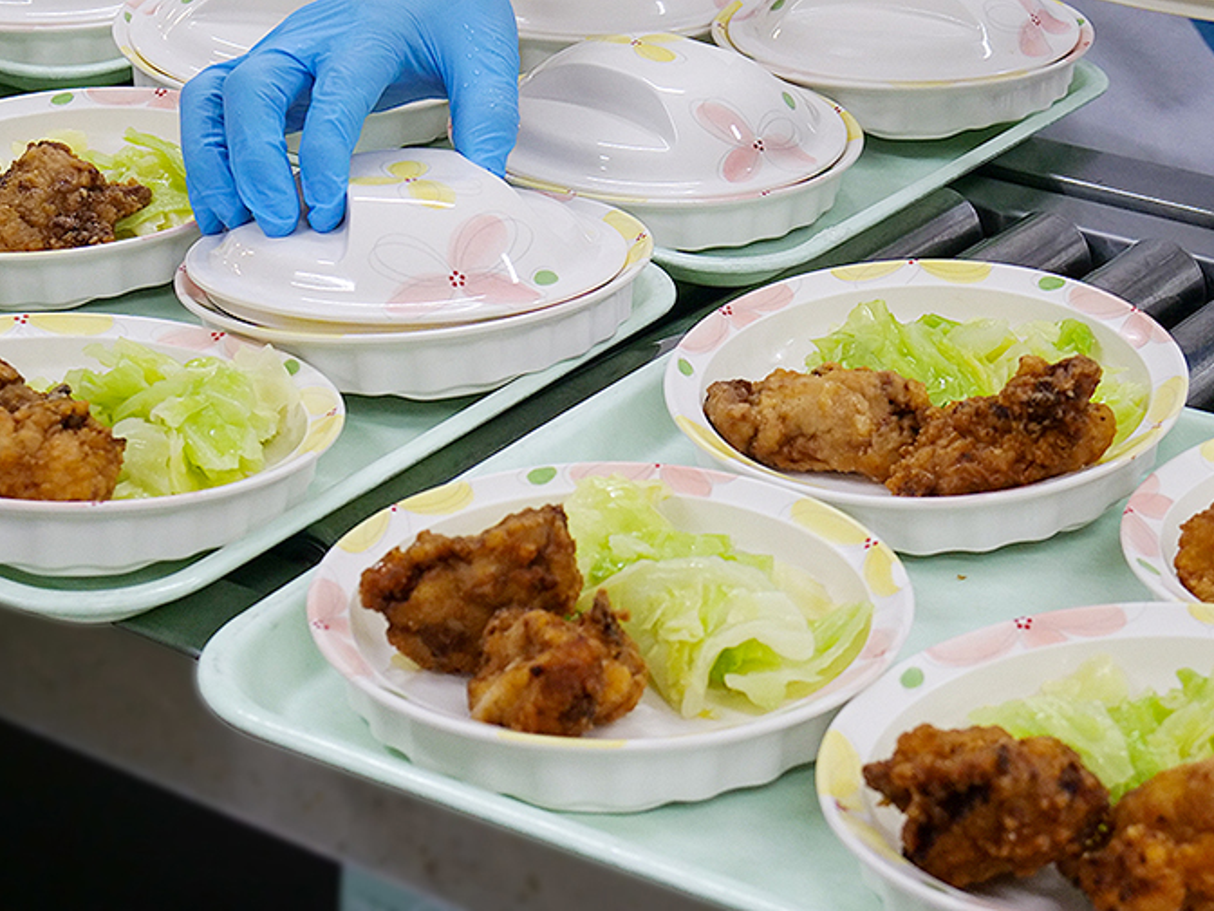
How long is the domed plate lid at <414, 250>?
roughly 16.3 cm
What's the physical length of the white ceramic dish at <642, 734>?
roughly 17.3 cm
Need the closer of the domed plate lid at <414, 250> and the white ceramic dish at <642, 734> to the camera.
the white ceramic dish
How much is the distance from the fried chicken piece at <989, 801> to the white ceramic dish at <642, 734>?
roughly 12.5 cm
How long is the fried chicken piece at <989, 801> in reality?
roughly 6.7 cm
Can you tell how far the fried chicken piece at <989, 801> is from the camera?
roughly 77.9 cm
